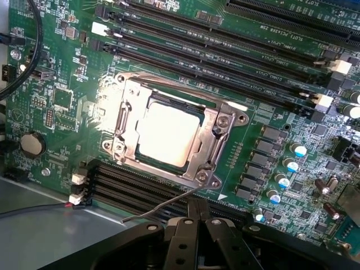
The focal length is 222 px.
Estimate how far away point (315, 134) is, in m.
0.155
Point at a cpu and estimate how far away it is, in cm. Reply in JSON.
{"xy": [169, 135], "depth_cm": 16.4}
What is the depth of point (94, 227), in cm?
18.4
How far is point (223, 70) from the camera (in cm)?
14.9
